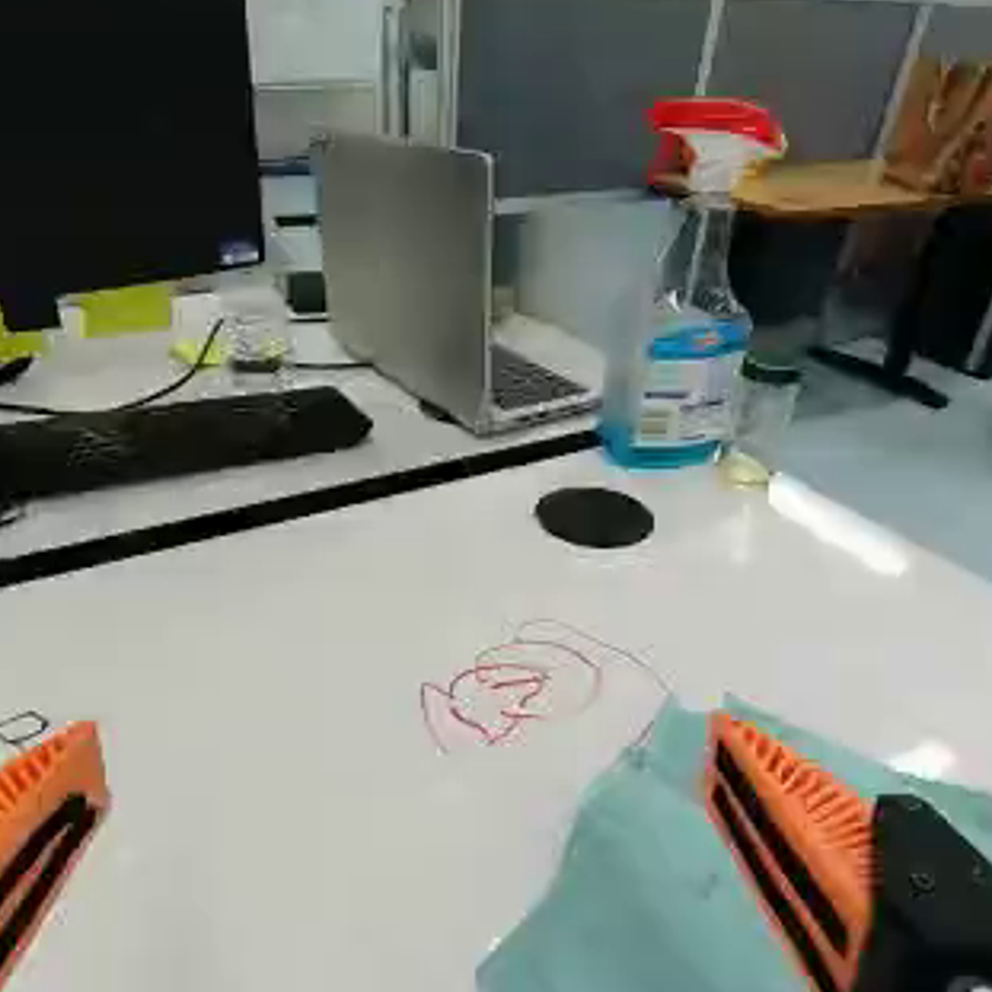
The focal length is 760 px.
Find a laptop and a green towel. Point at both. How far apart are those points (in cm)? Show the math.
Laptop: pixel (406, 208), depth ≈ 67.2 cm
Green towel: pixel (645, 987), depth ≈ 27.2 cm
Gap in the image plane ≈ 47.5 cm
Depth gap = 67.2 - 27.2 = 40.0 cm
Total distance = √(gap in the image plane² + depth gap²) = √(47.5² + 40.0²) = 62.1 cm
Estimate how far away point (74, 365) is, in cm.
84.4
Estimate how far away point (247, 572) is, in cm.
53.3
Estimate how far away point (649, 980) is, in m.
0.273
